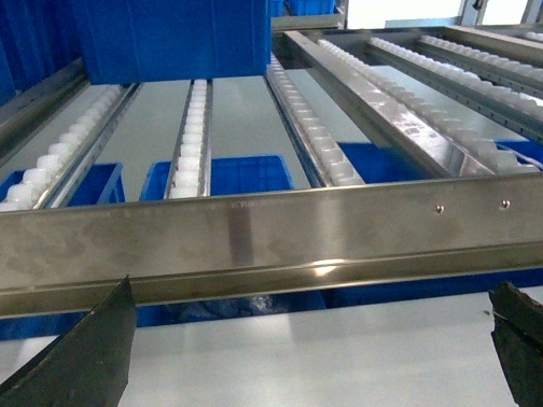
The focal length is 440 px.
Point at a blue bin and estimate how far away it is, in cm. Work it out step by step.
Position in the image: (199, 24)
Endpoints: (79, 31), (269, 22)
Apparent size = sqrt((269 - 79)^2 + (31 - 22)^2) = 190 px
True size: about 30.8 cm
Distance from the camera = focal length * true size / apparent size = 440 * 30.8 / 190 = 71.3 cm
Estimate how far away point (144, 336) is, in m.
0.42
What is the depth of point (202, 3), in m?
0.70
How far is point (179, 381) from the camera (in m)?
0.38
